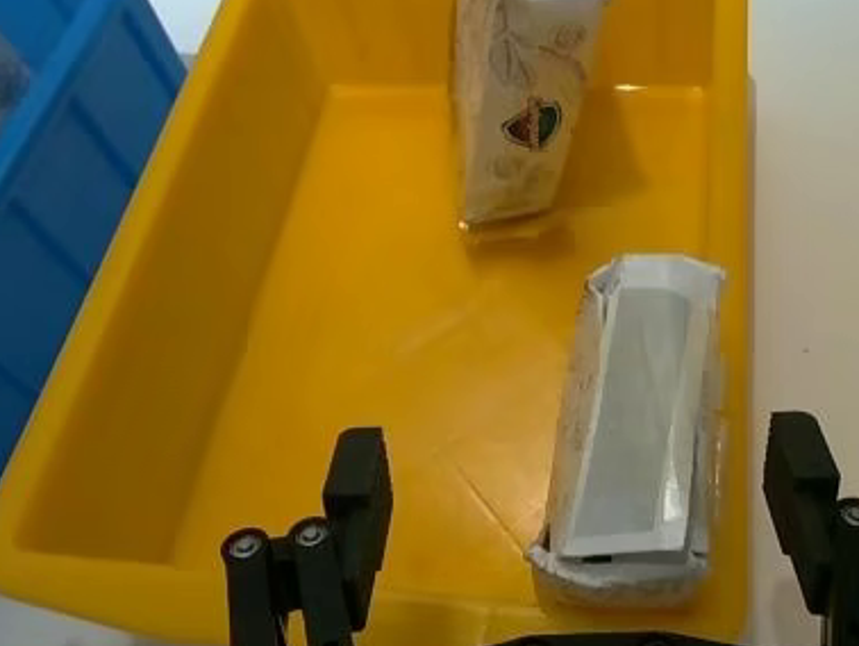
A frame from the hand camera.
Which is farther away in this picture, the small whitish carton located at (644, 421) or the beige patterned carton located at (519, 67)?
the beige patterned carton
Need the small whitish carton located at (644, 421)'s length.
around 7.1 cm
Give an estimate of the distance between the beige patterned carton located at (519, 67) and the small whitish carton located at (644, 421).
around 13.4 cm
